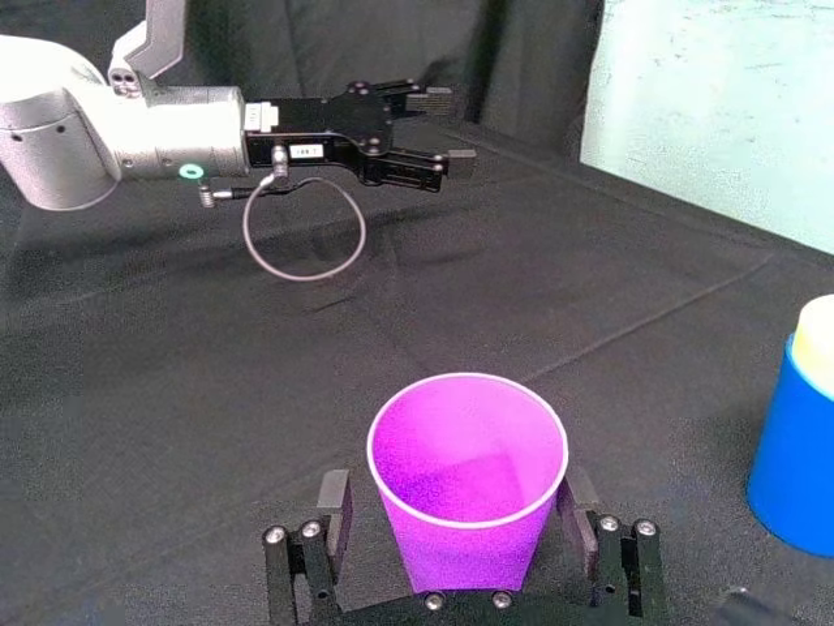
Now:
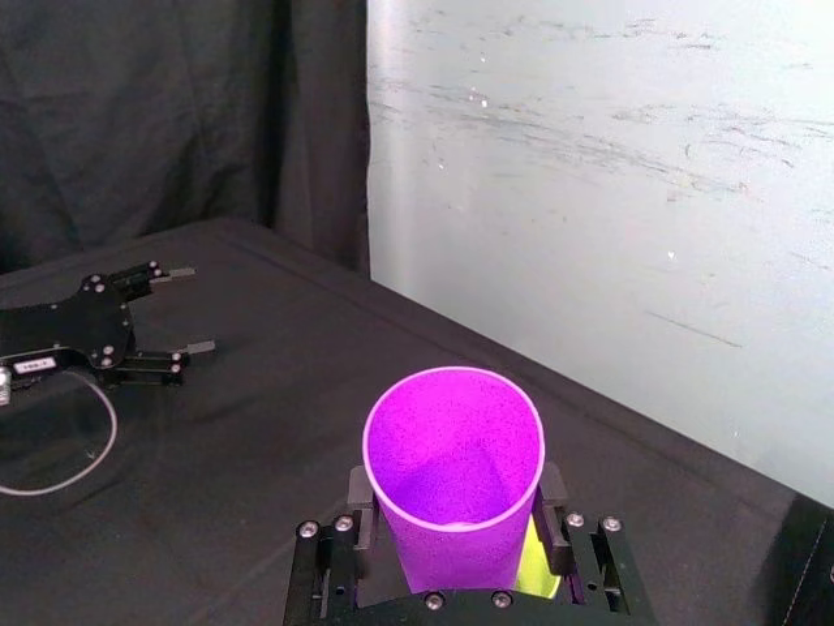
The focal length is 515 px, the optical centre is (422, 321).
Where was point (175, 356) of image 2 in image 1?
[437, 157]
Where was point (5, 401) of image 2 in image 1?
[284, 173]
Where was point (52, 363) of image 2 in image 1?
[321, 152]
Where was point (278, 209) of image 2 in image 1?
[485, 112]
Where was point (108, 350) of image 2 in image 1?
[375, 141]
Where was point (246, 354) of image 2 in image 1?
[470, 215]
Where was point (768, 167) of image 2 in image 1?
out of view
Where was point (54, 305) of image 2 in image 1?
[324, 100]
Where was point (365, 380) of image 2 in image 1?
[604, 247]
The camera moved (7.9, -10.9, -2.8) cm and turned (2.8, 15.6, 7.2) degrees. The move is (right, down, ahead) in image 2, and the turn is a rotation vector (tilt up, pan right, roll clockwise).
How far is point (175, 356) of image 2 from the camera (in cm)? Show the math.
Same point in image 1: (437, 157)
Lens distortion: small
With the camera's turn undone = (437, 157) rotated by (-2.8, -15.6, -7.2) degrees = (275, 188)
Shift in y = 188 − 356 = -168 px
Pixels from centre = 188 − 321 = -133 px
Depth = (focal length × move down − pixels from centre × move ahead) / shift = (515 × (-10.9) − (-133) × (-2.8)) / (-168) = (-5613.5 − 372.4) / (-168) = -5985.9 / (-168) = 35.6 cm
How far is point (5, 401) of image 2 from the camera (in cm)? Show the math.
Same point in image 1: (284, 173)
Lens distortion: small
With the camera's turn undone = (284, 173) rotated by (-2.8, -15.6, -7.2) degrees = (102, 213)
Shift in y = 213 − 401 = -188 px
Pixels from centre = 213 − 321 = -108 px
Depth = (focal length × move down − pixels from centre × move ahead) / shift = (515 × (-10.9) − (-108) × (-2.8)) / (-188) = (-5613.5 − 302.4) / (-188) = -5915.9 / (-188) = 31.5 cm
